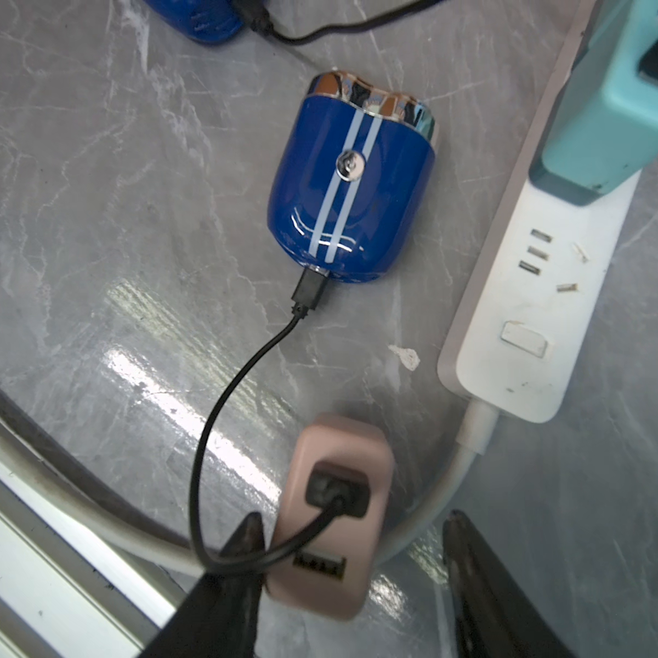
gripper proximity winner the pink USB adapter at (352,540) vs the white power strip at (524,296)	the pink USB adapter
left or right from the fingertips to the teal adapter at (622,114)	right
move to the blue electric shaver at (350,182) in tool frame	3 millimetres left; 70 millimetres up; 76 millimetres forward
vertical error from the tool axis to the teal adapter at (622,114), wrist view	90 millimetres up
